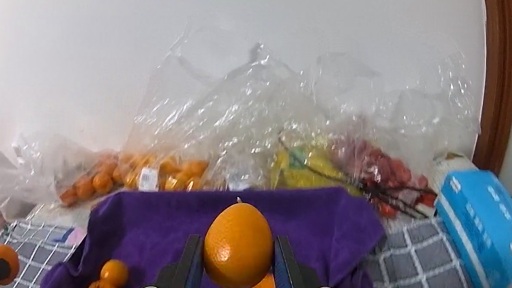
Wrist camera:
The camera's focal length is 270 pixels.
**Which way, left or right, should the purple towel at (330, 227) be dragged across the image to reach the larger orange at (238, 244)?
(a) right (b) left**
b

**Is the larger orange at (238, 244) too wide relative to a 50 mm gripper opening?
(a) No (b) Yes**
a

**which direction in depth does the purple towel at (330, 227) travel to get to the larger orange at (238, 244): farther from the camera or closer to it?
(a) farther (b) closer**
b

